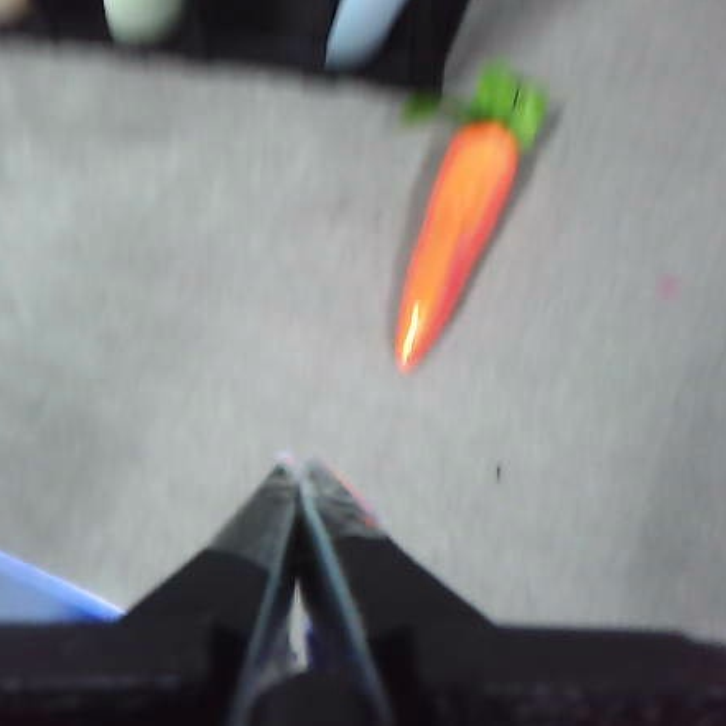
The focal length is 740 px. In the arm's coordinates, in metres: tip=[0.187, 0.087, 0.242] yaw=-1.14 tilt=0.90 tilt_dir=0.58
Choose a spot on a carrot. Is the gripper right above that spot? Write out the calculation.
Carrot: pixel (504, 116)
Spot straight below the gripper: (386, 647)
Offset right in the picture ≈ 0.081 m
Offset up in the picture ≈ 0.269 m
Picture right, in the arm's axes = (cos(yaw), sin(yaw)) = (cos(-1.14), sin(-1.14)) = (0.418, -0.909)
Picture up, in the arm's axes = (-sin(yaw), cos(yaw)) = (0.909, 0.418)
Move = offset right × picture right + offset up × picture up = 0.081 × (0.418, -0.909) + 0.269 × (0.909, 0.418) = (0.278, 0.039) m
Target = tip + move = (0.187, 0.087) + (0.278, 0.039) = (0.465, 0.126) m
Distance to move = √(0.278² + 0.039²) = 0.281 m
Lined up (within 0.02 m)? 0.281 ≥ 0.02, so no
